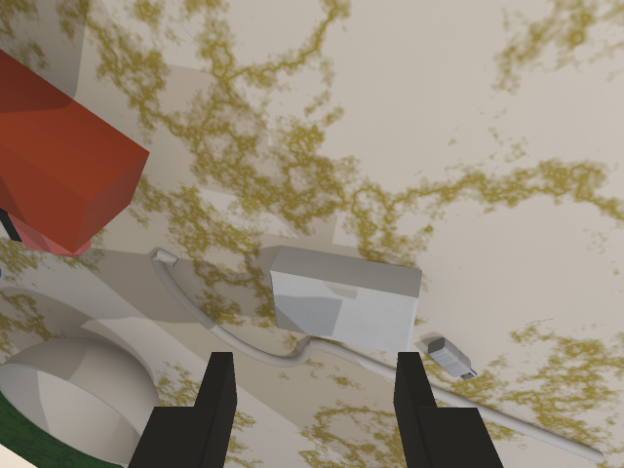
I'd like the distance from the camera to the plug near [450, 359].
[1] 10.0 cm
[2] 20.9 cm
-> [2] 20.9 cm
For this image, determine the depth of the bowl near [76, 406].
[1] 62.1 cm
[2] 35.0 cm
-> [2] 35.0 cm
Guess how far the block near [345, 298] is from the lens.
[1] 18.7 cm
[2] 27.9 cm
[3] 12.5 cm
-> [1] 18.7 cm
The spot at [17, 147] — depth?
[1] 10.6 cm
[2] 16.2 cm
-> [2] 16.2 cm
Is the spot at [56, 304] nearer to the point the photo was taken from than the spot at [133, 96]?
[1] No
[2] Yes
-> [1] No
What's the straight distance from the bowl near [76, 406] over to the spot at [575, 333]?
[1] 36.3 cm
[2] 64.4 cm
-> [1] 36.3 cm
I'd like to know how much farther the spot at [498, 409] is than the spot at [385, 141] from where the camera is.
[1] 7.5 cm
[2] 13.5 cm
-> [1] 7.5 cm
